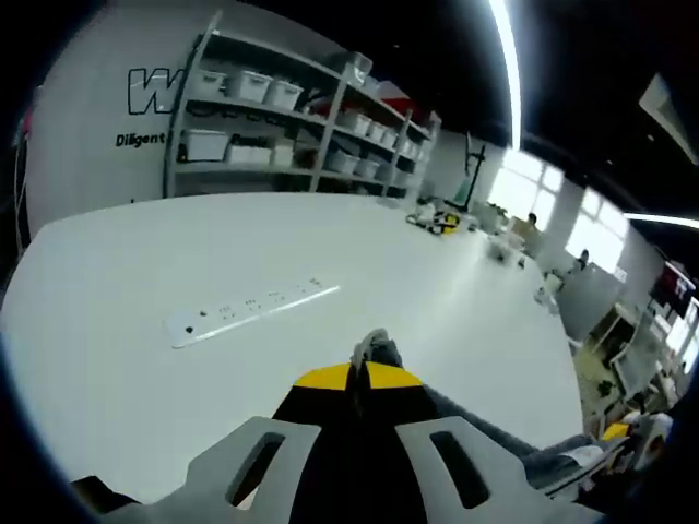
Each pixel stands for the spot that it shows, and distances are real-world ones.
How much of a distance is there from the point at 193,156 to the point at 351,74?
71.90 inches

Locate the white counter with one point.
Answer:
(131, 295)

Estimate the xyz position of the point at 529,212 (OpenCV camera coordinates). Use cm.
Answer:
(414.6, -114.8, 425.8)

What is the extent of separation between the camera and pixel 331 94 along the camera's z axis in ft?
8.01

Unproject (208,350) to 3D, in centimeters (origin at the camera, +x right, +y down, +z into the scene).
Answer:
(-16.5, 10.2, 21.1)

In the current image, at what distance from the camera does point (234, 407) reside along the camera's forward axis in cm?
16.6

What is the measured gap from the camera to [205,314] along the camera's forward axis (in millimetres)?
254

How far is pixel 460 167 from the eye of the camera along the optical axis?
4.95 meters

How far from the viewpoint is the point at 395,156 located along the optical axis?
3.27 m

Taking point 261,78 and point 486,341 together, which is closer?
point 486,341

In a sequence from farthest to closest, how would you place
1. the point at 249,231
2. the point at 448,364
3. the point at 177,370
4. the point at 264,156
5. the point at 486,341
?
the point at 264,156
the point at 249,231
the point at 486,341
the point at 448,364
the point at 177,370

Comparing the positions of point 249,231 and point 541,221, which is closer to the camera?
point 249,231

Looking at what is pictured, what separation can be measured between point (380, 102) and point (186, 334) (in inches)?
123.11

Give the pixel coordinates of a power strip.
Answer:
(246, 314)

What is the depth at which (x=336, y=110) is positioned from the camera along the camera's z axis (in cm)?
203.4

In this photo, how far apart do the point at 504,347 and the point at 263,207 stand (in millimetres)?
746

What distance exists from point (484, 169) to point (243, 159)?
5240 millimetres

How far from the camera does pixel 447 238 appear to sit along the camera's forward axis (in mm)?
1006

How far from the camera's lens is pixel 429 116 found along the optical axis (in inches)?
157.26
